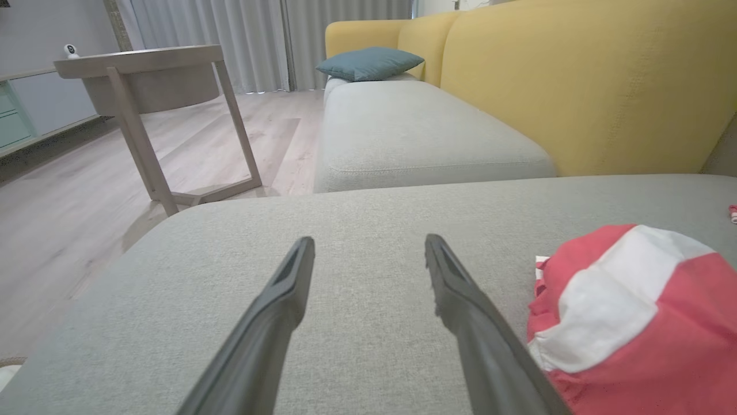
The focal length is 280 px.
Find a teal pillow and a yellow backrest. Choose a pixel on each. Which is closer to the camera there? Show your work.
Teal pillow: pixel (372, 64), depth ≈ 152.9 cm
Yellow backrest: pixel (605, 74), depth ≈ 54.3 cm
Compare the depths: 54.3 < 152.9
Answer: yellow backrest
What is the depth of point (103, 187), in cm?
133.0
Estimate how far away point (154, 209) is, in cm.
113.4
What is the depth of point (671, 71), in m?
0.48
